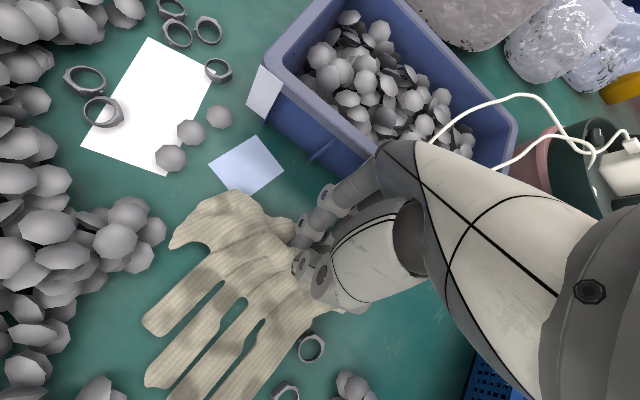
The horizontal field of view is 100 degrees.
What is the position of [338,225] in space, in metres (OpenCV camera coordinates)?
(0.013, 0.018, 0.190)

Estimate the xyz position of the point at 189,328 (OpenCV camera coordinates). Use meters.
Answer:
(-0.083, 0.081, 0.172)

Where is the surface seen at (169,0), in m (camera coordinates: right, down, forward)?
(-0.117, -0.155, 0.212)

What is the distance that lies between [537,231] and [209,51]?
0.810 ft

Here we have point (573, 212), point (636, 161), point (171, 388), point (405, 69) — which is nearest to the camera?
point (573, 212)

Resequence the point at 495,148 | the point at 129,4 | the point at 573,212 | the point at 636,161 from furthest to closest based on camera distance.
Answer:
the point at 636,161
the point at 495,148
the point at 129,4
the point at 573,212

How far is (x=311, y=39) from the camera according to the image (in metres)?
0.209

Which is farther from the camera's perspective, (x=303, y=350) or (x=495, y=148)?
(x=495, y=148)

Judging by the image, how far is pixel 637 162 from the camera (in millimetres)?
308

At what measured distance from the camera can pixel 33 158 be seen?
149mm

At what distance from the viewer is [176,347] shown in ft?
0.547

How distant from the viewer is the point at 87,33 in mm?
170

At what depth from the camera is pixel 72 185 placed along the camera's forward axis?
0.165m

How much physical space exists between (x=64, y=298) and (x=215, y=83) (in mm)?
170

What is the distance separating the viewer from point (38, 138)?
149 mm

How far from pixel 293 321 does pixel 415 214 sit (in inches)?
5.94

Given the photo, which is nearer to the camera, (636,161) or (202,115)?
(202,115)

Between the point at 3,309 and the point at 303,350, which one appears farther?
the point at 303,350

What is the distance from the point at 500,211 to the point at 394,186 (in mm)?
44

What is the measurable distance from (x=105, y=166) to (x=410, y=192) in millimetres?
188

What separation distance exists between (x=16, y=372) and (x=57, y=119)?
5.46 inches

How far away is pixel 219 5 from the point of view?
0.232 m

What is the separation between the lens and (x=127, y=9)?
18.8cm
